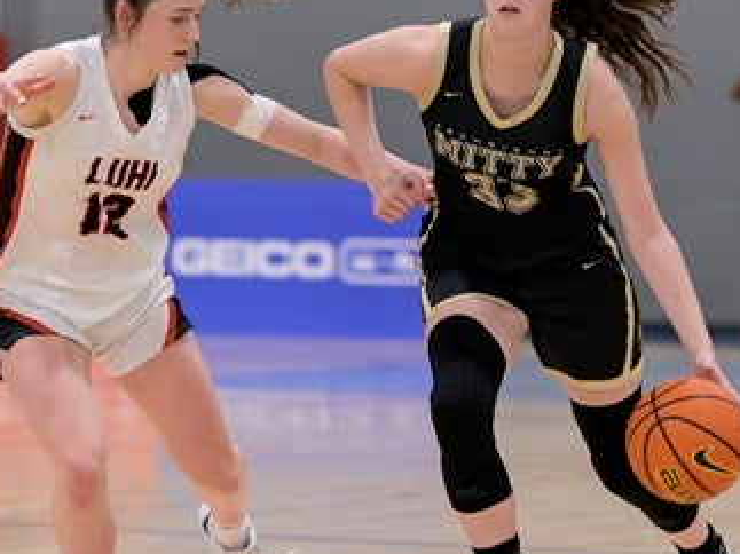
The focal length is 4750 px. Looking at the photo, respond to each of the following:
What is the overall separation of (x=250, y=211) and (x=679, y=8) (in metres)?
3.63

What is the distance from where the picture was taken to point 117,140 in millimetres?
10608

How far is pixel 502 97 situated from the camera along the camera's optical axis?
1045 cm

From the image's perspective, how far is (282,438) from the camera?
799 inches

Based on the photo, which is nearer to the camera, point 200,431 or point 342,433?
point 200,431

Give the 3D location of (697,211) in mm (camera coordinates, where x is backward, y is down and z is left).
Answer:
(-33736, -464, -2328)

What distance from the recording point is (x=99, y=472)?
10492 mm

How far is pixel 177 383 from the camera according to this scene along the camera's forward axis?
35.6 feet

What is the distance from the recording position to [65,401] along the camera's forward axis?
10.5 m

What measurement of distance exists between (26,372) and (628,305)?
1.35m

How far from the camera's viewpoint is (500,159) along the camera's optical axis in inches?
409

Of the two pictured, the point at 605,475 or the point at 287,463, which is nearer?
the point at 605,475

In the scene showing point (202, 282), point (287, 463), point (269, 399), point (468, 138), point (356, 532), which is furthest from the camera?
point (202, 282)

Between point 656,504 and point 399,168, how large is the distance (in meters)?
0.95

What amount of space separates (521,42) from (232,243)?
2178 cm

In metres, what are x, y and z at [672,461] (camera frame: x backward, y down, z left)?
(-10.24, 0.40, -0.65)

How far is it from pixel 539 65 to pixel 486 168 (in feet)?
0.85

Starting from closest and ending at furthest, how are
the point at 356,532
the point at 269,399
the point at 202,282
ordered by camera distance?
the point at 356,532 → the point at 269,399 → the point at 202,282

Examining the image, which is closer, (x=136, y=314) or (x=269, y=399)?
(x=136, y=314)

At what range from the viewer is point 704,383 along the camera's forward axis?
10317 millimetres

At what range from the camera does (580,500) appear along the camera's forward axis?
55.4ft

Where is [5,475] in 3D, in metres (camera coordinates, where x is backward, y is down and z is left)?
(-17.65, 0.74, 1.35)

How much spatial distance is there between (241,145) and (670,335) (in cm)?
495
